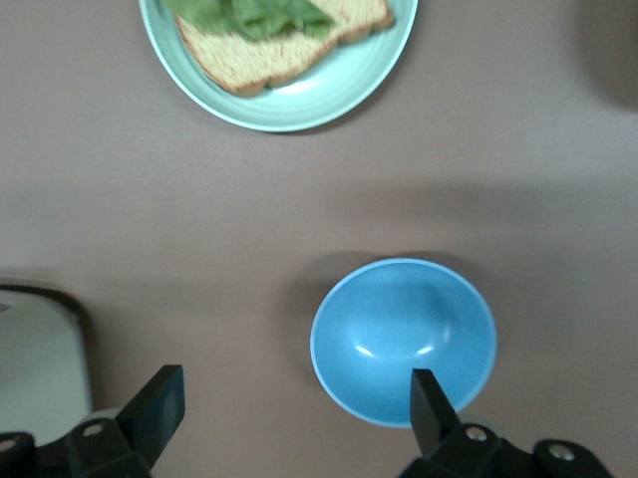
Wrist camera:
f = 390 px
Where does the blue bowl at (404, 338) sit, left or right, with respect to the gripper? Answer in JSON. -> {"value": "right"}
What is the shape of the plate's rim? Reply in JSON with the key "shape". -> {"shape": "round"}
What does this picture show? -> A robot gripper's black fingers reach in over a greyish surface that holds an empty blue bowl, a plate with bread and a green leaf, and a pale rounded object at the left edge.
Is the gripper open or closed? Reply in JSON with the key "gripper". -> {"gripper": "open"}
